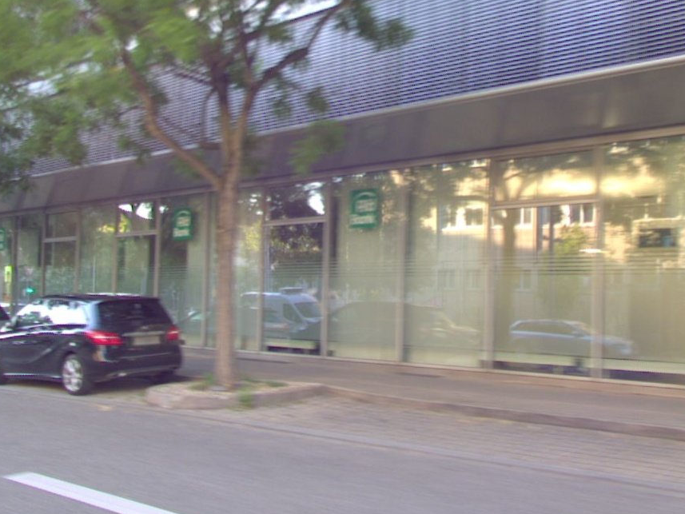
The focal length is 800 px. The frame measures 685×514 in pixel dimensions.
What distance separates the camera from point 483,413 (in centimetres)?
955

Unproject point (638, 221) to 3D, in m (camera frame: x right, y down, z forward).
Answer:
(6.30, -0.74, 17.04)

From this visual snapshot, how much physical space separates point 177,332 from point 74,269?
9.50 meters

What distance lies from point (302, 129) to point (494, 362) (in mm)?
4878

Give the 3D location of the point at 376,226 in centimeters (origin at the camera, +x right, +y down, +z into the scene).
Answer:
(61, -54, 1473)

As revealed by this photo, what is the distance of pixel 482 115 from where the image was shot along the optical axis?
38.7ft

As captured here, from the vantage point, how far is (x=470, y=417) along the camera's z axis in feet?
31.7

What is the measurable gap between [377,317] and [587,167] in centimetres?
455

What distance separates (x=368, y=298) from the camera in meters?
14.9

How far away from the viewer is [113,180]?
18111mm

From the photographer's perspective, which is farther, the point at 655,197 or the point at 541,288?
the point at 655,197

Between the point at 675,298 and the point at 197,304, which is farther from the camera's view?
the point at 197,304

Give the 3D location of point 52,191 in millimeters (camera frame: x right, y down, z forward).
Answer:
(-7320, -1599, 20167)

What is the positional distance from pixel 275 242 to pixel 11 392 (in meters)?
7.84

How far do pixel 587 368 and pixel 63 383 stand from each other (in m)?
8.20

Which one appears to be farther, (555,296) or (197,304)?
(197,304)

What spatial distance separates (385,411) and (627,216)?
938 centimetres

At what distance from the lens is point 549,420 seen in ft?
29.5

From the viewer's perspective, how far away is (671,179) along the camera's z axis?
532 inches

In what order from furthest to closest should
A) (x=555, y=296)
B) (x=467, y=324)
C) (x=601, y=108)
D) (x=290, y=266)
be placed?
(x=290, y=266) → (x=467, y=324) → (x=555, y=296) → (x=601, y=108)

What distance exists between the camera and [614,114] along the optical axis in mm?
11035

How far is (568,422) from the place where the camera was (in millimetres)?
8843

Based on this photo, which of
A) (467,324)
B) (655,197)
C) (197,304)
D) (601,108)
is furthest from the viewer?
(197,304)
